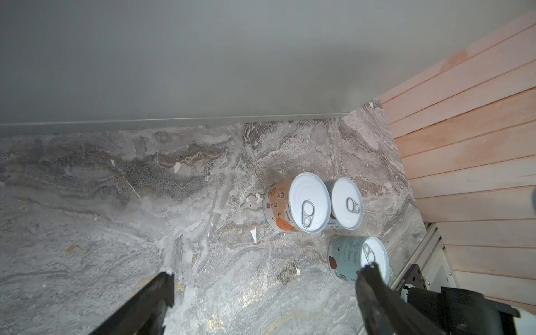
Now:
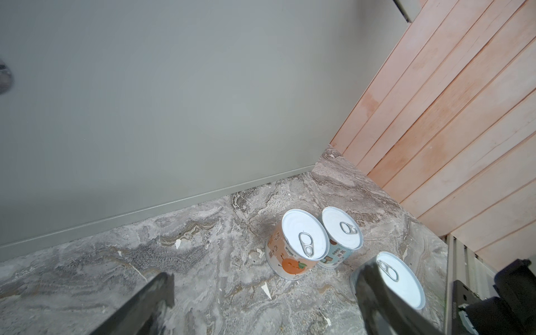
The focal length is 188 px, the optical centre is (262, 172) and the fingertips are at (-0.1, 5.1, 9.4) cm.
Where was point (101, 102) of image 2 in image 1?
out of view
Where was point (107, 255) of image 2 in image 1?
[98, 161]
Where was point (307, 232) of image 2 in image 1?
[312, 201]
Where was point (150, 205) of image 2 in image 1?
[149, 117]
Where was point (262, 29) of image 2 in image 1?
out of view
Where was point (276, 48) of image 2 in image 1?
out of view
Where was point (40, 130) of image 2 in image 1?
out of view
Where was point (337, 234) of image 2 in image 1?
[340, 210]
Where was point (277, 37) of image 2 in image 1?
out of view
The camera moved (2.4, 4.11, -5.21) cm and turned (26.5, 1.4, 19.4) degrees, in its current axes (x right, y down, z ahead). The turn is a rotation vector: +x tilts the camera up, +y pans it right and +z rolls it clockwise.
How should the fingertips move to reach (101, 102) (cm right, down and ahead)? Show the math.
Match in image 1: out of view, so can't triangulate
Depth by eye ≈ 14.4 cm
Right of the camera ≈ -12.3 cm
Down from the camera ≈ -5.1 cm
From the fingertips = (right, down, depth) - fingertips = (-12.3, -5.1, 14.4) - (-0.1, 5.1, 9.4) = (-12.2, -10.2, 5.0) cm
Would closing now pinch that exact spot? no
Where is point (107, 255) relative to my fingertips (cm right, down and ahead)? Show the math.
Match in image 1: (98, 161)
Lens distortion: small, but non-square pixels can throw off triangulation
Depth by eye ≈ 21.1 cm
Right of the camera ≈ -17.4 cm
Down from the camera ≈ 8.7 cm
From the fingertips = (right, down, depth) - fingertips = (-17.4, 8.7, 21.1) - (-0.1, 5.1, 9.4) = (-17.3, 3.6, 11.7) cm
Would closing now pinch that exact spot? no
